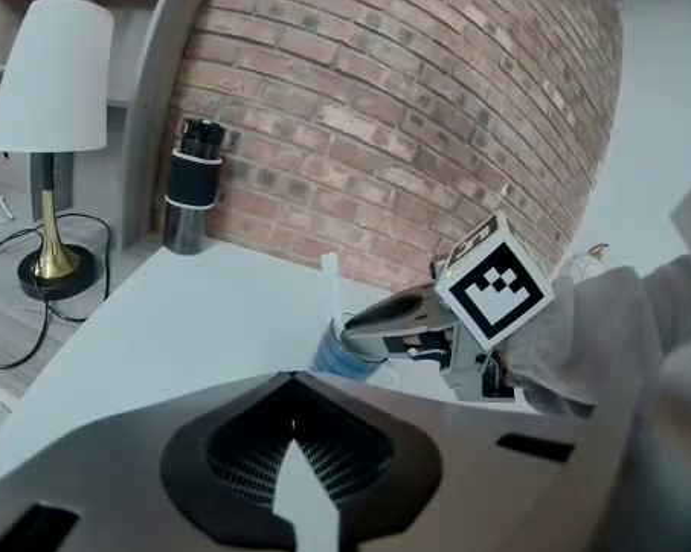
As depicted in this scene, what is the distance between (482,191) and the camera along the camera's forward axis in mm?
580

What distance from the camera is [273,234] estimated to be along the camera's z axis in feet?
1.672

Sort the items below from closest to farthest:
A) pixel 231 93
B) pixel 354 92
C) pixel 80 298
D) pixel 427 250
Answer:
1. pixel 80 298
2. pixel 231 93
3. pixel 354 92
4. pixel 427 250

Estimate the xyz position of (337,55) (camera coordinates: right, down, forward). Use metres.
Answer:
(0.009, -0.429, 0.348)

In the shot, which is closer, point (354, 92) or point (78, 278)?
point (78, 278)

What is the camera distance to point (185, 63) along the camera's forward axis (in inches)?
10.75

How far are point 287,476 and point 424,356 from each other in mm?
177

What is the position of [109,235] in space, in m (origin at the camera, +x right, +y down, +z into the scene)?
(-0.476, -0.081, 0.313)

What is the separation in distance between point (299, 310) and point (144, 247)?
1.129 ft

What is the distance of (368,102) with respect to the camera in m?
0.412

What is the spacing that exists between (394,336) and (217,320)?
0.244 meters

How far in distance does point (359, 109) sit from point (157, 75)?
1.264 feet

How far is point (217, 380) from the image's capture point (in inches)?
8.95

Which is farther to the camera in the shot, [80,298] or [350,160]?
[350,160]

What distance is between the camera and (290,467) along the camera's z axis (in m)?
0.190

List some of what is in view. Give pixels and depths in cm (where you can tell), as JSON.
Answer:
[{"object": "black flask", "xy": [189, 188], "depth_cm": 30.8}, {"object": "blue cup", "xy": [342, 353], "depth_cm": 24.1}, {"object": "white-shaded lamp", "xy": [48, 105]}]

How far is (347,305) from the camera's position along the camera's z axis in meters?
0.515

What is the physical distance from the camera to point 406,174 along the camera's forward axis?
510 mm
